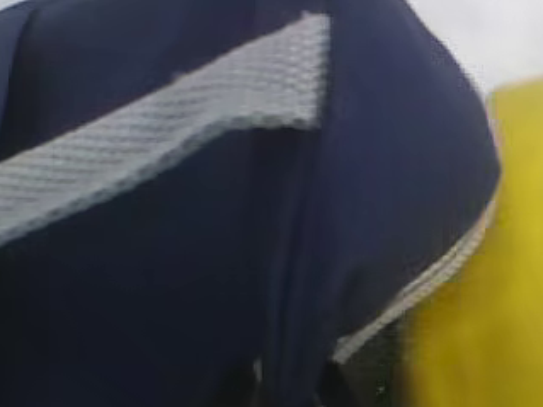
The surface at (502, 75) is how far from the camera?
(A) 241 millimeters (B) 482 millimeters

B

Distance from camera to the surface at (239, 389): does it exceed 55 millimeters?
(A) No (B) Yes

B

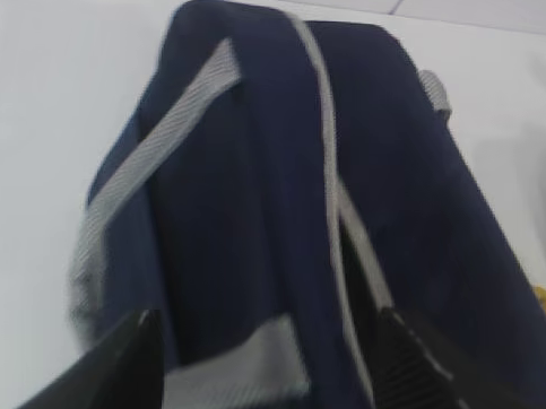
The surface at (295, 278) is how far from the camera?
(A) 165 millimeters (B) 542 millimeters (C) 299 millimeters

A

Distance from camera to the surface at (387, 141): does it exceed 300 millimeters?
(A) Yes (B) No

B

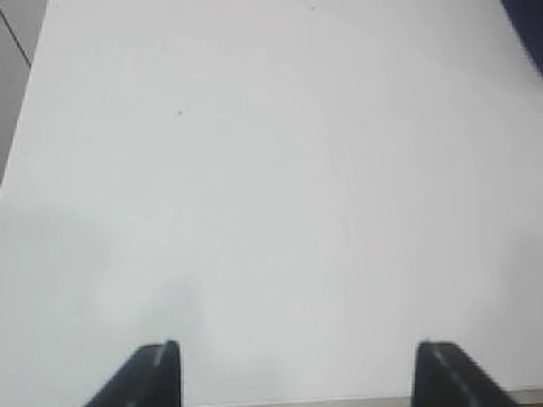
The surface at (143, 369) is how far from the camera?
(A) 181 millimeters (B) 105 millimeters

B

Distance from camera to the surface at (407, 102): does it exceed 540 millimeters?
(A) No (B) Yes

A

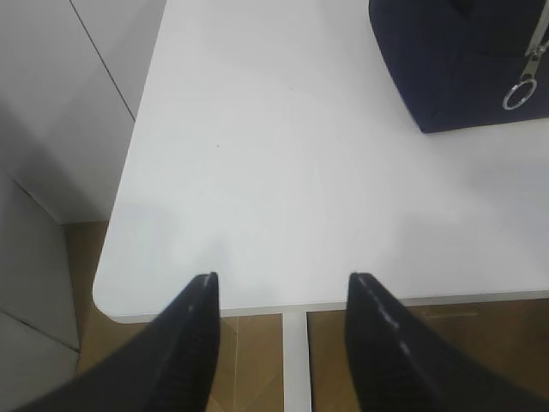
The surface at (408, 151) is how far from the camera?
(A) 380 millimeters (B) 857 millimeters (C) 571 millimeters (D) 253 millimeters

A

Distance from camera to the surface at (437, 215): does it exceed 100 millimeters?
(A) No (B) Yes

B

